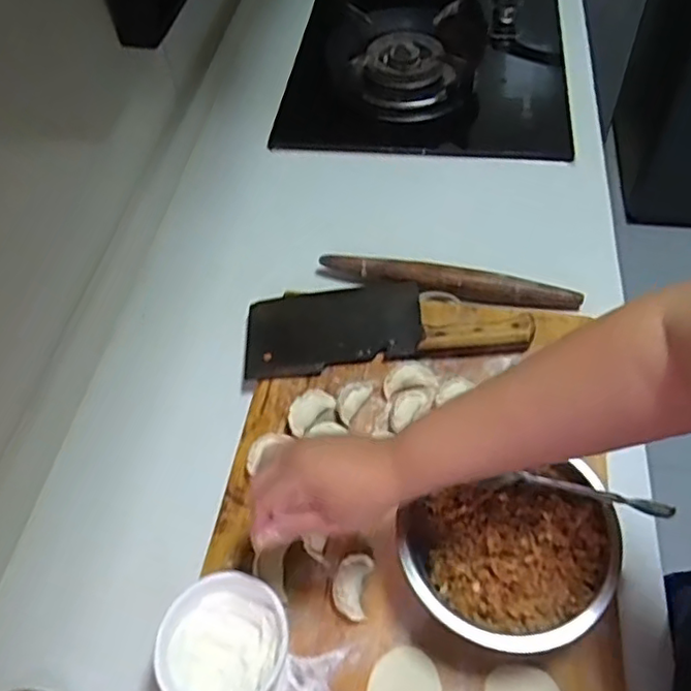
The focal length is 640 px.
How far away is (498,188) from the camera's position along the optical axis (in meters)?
0.959

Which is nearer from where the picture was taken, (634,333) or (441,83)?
(634,333)

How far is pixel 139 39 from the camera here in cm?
76.0

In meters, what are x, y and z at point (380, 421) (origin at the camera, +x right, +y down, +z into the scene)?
(0.036, 0.076, 0.644)

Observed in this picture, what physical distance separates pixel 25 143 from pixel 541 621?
0.823 m

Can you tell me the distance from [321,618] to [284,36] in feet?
3.425

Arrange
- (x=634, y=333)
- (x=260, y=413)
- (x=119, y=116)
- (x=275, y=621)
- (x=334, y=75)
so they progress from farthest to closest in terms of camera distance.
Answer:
(x=334, y=75) → (x=119, y=116) → (x=260, y=413) → (x=275, y=621) → (x=634, y=333)

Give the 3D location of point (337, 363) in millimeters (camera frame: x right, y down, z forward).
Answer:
(-8, 18, 688)

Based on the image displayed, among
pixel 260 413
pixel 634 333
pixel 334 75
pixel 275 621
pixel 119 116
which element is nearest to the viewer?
pixel 634 333

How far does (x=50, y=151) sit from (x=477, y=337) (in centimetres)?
62.4

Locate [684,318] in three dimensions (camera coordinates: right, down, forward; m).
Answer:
(0.193, -0.016, 0.352)

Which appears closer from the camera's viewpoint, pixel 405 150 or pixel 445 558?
pixel 445 558

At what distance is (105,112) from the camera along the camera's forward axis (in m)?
0.852

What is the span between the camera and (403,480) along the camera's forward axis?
0.440 m

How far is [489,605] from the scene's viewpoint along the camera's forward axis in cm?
48.9

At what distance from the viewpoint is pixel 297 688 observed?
51.3 centimetres

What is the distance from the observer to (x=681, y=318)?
35.3cm

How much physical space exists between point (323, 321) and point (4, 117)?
1.600ft

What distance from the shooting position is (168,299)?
3.415 ft

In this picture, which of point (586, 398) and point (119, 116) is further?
point (119, 116)

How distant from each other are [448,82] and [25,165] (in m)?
0.630

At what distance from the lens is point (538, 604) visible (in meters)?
0.488

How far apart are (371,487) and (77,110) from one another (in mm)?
669
